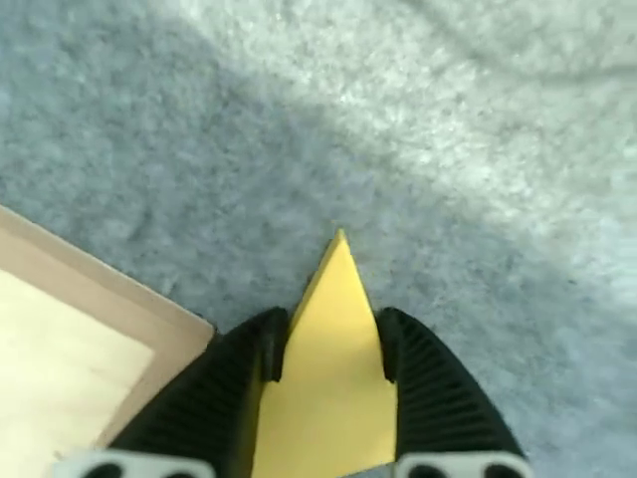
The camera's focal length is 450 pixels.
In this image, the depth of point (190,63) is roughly 10 cm.
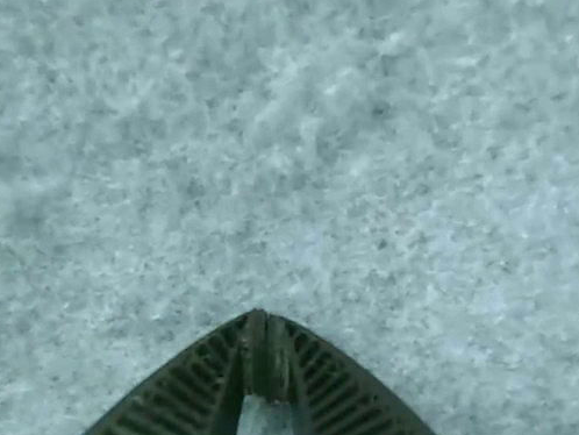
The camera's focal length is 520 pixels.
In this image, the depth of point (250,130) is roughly 10 cm.
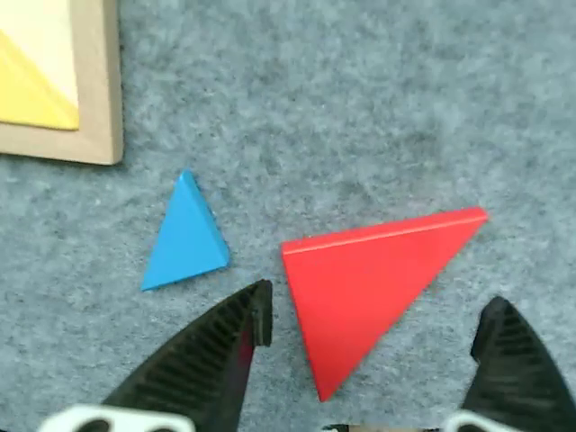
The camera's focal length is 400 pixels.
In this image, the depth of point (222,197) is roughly 14 cm.
